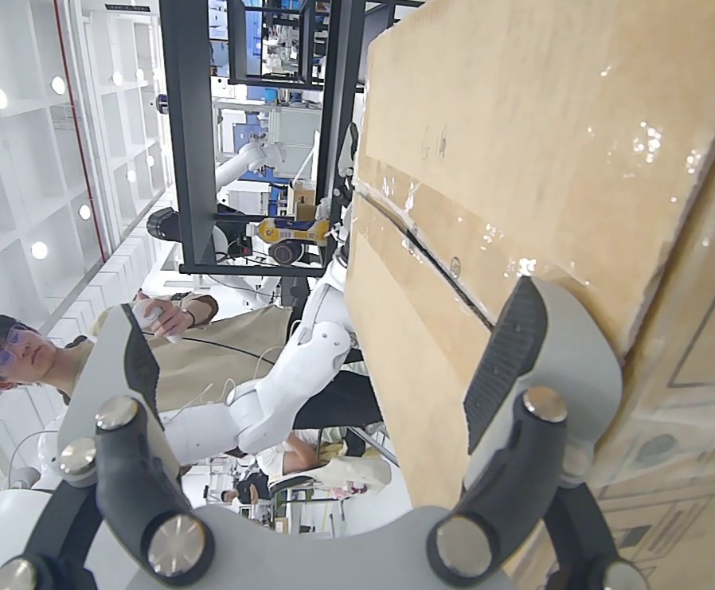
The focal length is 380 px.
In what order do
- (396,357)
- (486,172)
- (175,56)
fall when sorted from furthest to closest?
(175,56) > (396,357) > (486,172)

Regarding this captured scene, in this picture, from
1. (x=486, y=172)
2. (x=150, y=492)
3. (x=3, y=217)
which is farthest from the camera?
(x=3, y=217)

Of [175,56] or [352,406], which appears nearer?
[175,56]

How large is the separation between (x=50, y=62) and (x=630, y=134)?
5.975m

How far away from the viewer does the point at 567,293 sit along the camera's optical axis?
89mm

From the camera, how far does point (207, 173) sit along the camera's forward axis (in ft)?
3.079

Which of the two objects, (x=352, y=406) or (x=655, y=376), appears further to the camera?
(x=352, y=406)

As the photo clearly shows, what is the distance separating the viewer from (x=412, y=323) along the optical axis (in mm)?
208

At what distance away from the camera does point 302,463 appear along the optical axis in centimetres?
153.0

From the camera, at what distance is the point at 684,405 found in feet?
0.277

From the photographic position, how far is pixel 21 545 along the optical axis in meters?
0.370

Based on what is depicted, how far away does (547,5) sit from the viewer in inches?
3.77

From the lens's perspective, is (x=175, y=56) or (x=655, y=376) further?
(x=175, y=56)

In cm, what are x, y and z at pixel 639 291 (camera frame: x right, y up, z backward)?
(5.4, 0.0, -7.5)

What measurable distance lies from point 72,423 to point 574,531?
10.1 centimetres

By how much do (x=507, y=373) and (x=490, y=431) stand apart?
0.013 m

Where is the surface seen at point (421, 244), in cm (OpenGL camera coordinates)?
(3.1, 2.3, -19.3)

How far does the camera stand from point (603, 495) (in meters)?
0.097

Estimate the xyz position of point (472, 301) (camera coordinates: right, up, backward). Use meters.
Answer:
(0.042, -0.004, -0.145)

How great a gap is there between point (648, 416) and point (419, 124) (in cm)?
15.7

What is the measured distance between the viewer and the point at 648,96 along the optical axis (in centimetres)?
7.1

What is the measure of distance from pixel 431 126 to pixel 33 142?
18.094 ft

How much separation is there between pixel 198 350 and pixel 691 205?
3.890 feet
